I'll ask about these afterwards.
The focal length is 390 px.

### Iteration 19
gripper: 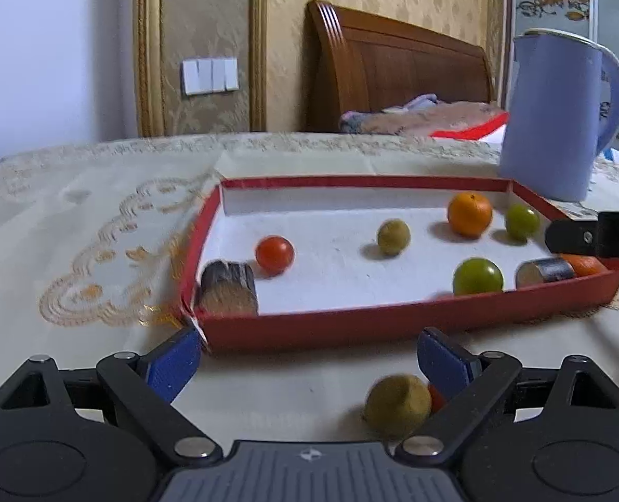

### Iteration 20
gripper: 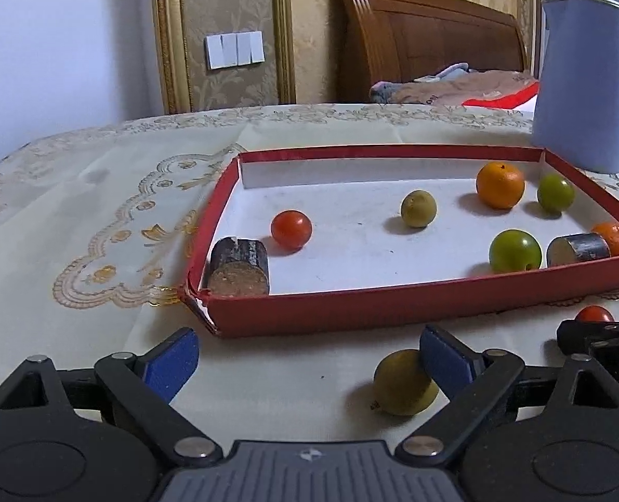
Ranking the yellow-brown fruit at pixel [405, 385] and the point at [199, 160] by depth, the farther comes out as the point at [199, 160].
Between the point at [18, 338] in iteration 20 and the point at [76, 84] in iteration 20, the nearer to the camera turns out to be the point at [18, 338] in iteration 20.
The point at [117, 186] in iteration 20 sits 37.7 centimeters from the camera.
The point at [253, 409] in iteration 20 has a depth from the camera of 16.0 centimeters.
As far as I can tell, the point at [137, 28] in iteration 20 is 78.8 centimeters from the camera.
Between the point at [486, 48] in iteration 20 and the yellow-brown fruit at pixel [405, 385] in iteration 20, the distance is 214.6 centimeters.
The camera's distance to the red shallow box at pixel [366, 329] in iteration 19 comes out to 20.2 centimeters.
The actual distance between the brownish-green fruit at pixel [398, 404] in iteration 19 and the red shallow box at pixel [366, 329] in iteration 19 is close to 5.4 centimeters.
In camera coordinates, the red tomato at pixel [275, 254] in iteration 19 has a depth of 26.8 centimeters.
